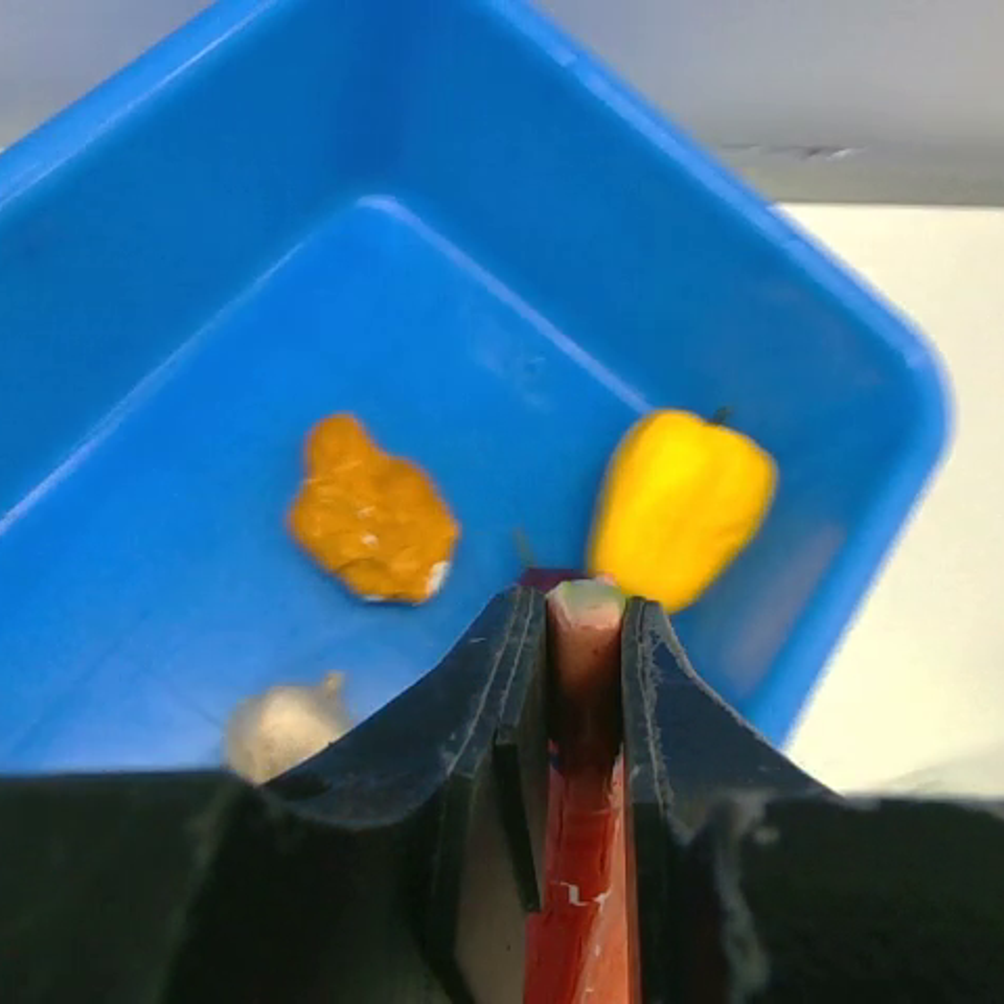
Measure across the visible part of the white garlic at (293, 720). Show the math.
Real span ≈ 4.9 cm
Endpoints: (223, 756), (344, 695)
Apparent span = √((344 - 223)² + (756 - 695)²) = 136 px
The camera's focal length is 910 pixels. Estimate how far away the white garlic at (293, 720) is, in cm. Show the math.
Depth = focal length · real span / apparent span = 910 · 4.9 / 136 = 32.8 cm
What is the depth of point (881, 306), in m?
0.37
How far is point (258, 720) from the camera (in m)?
0.33
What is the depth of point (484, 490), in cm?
42.0
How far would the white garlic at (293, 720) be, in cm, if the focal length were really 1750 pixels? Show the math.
Depth = focal length · real span / apparent span = 1750 · 4.9 / 136 = 63.1 cm
